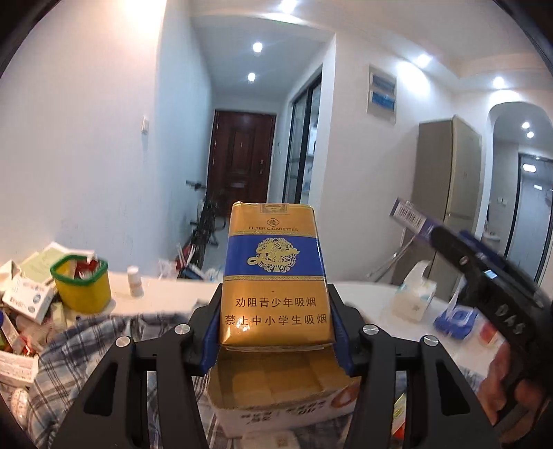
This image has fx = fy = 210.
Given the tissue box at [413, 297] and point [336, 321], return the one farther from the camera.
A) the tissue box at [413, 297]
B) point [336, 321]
A

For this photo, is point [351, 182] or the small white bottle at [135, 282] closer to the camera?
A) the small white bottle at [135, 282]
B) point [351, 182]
A

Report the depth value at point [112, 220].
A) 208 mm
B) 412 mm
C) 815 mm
C

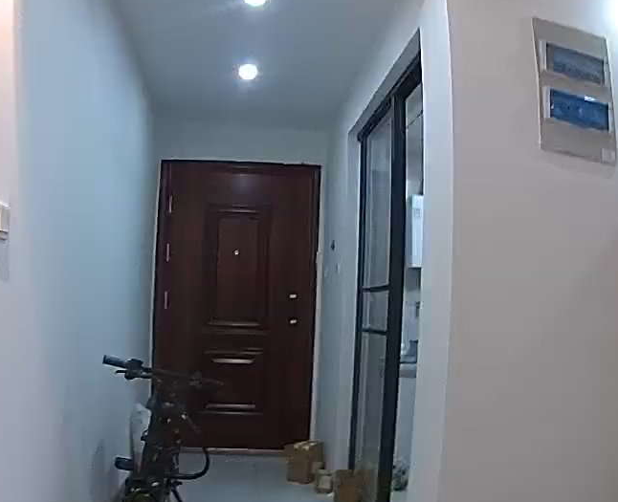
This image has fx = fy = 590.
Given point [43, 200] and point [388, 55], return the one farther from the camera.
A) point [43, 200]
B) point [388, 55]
B

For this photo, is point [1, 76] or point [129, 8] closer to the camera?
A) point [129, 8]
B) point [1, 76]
B

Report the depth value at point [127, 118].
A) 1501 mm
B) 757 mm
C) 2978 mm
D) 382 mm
C

